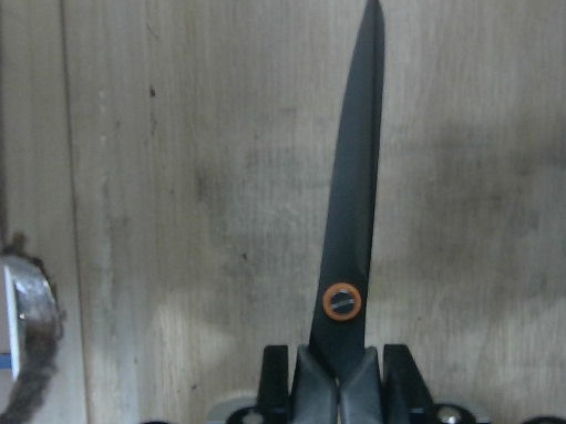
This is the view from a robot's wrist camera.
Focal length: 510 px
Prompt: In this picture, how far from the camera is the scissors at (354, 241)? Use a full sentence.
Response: The estimated depth of the scissors at (354, 241) from the camera is 13.3 cm.

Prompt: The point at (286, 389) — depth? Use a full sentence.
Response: The point at (286, 389) is at a depth of 13.1 cm.

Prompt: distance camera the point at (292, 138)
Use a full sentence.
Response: The distance from the camera to the point at (292, 138) comes out to 16.8 cm.

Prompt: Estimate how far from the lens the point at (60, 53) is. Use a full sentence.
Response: The distance from the camera to the point at (60, 53) is 12.4 cm.

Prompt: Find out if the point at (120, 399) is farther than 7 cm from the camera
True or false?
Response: true

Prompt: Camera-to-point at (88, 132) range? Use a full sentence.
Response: The point at (88, 132) sits 13.3 cm from the camera.

